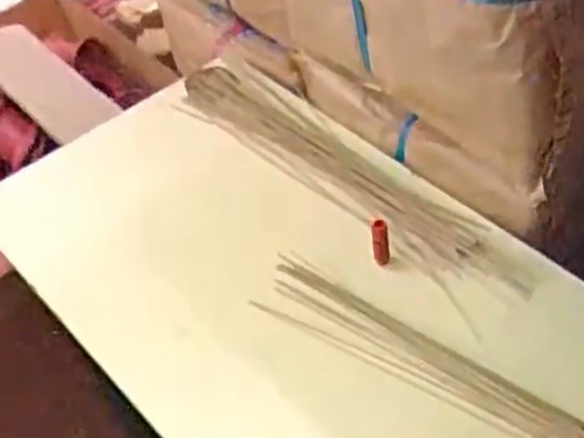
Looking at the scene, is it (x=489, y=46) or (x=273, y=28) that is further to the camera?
(x=273, y=28)

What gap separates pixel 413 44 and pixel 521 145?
14.5 cm

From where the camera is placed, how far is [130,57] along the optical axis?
1.470m

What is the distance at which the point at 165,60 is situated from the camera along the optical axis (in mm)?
1484

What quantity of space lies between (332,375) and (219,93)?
1.535 feet

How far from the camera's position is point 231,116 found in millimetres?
1033

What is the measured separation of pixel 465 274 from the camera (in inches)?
31.16

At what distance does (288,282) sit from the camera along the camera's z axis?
82.2 centimetres

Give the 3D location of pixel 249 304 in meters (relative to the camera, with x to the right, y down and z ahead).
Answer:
(-0.041, 0.089, 0.812)

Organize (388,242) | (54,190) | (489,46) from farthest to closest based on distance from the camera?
1. (54,190)
2. (388,242)
3. (489,46)

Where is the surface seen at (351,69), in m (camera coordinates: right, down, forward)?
(0.071, -0.172, 0.898)

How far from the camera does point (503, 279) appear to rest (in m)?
0.777

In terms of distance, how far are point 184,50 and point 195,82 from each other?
0.269 meters

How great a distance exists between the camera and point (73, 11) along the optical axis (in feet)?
5.099

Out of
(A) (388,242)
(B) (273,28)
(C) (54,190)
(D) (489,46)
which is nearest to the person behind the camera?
(D) (489,46)

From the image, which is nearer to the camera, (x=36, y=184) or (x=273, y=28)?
(x=36, y=184)

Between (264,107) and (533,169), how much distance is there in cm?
40.0

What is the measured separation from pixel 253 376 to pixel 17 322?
458mm

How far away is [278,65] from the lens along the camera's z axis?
44.07 inches

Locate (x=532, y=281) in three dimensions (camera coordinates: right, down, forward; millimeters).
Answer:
(246, 64, 767)

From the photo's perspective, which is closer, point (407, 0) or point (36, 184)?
point (407, 0)

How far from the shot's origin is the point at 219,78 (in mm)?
1090

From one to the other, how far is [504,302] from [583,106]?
0.210 m
